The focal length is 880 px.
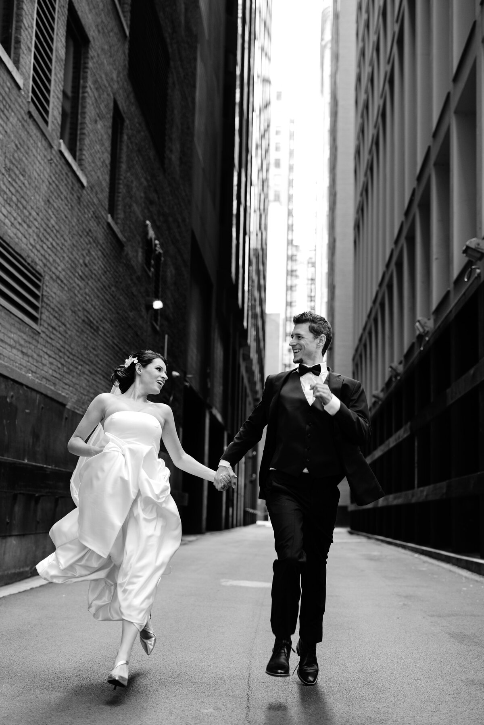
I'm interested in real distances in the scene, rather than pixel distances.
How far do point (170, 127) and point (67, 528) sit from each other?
748 inches

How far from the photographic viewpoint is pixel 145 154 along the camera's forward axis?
62.8 ft

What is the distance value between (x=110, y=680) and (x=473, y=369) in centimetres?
1162

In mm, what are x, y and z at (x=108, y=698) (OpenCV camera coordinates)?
(-695, 1747, 4562)

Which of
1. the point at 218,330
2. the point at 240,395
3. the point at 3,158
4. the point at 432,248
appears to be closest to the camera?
the point at 3,158

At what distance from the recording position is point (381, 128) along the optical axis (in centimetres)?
3466

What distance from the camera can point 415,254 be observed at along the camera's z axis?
25.5 metres

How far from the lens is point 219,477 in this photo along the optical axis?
17.1ft

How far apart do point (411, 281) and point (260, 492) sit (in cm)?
2236

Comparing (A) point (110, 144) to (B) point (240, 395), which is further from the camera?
(B) point (240, 395)

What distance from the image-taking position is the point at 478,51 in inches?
624

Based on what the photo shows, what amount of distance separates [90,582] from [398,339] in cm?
2467

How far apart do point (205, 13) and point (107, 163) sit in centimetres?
1752

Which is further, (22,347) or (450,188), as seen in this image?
(450,188)

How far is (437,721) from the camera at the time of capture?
4.25m

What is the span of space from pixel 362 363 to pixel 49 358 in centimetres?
3367

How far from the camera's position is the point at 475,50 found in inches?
637

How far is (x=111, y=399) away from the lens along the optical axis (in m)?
5.41

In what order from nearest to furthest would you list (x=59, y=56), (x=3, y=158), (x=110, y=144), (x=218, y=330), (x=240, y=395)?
1. (x=3, y=158)
2. (x=59, y=56)
3. (x=110, y=144)
4. (x=218, y=330)
5. (x=240, y=395)

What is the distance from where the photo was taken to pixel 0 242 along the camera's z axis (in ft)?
32.8

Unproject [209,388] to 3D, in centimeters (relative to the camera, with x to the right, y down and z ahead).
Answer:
(-120, 97, 3284)

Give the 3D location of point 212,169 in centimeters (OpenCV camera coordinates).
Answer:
(-114, -756, 3434)

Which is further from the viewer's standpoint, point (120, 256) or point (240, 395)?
point (240, 395)
